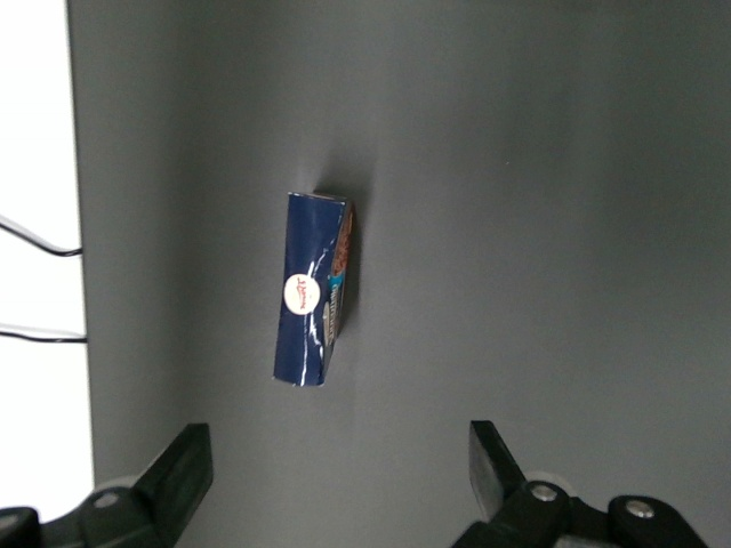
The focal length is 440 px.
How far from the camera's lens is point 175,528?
0.404 ft

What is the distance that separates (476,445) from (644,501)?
0.152 feet

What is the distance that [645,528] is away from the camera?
8.8 cm

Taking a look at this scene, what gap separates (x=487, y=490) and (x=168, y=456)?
0.295 ft

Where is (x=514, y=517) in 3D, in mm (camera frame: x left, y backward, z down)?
(-30, -91, 49)

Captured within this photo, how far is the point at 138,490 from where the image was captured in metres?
0.114

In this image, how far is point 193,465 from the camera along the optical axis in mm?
134

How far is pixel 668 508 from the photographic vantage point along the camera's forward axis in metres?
0.094

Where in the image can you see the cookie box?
[312,289]

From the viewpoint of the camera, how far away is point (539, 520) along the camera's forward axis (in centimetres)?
9.2

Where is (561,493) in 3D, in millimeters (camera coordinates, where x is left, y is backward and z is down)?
(-45, -102, 50)

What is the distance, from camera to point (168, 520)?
116mm

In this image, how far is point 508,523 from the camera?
87 millimetres
